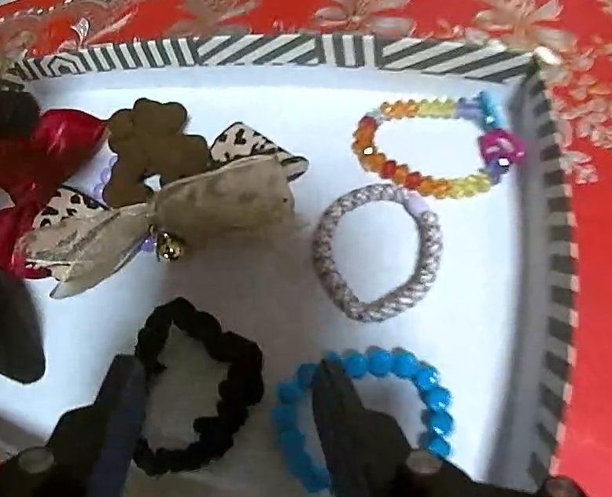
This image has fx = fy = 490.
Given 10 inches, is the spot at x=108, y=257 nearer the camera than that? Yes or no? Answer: yes
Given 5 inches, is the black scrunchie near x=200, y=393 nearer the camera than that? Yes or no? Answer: no
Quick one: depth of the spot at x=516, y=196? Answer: 8.1 inches
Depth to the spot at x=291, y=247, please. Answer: 8.2 inches
